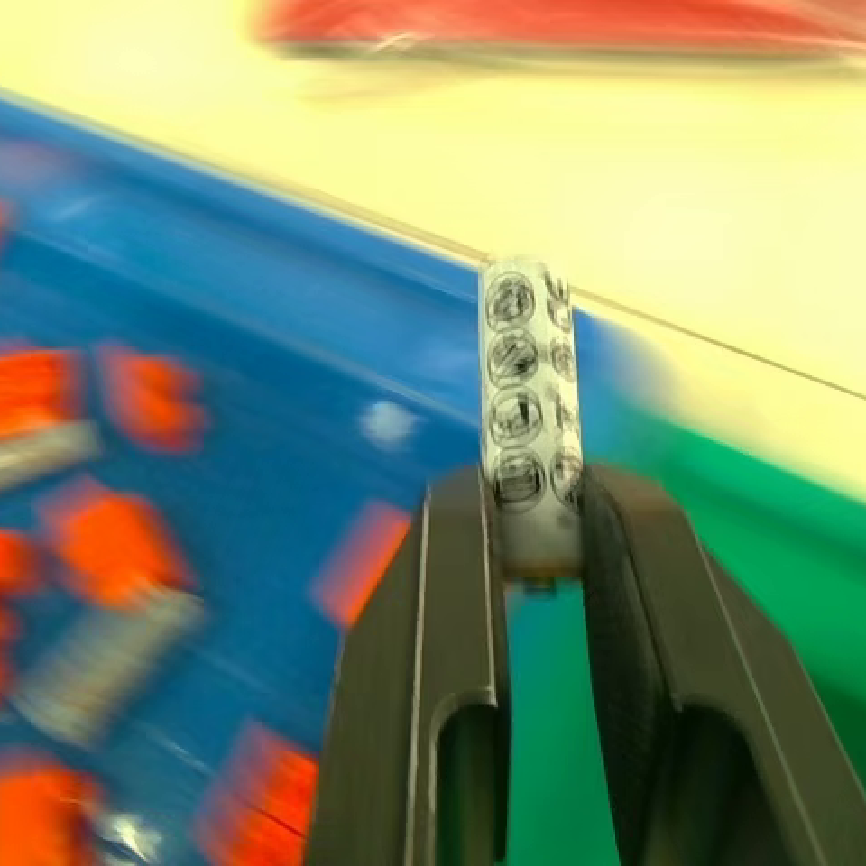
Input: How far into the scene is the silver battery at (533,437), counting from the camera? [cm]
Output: 9
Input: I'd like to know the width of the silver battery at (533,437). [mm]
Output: 13
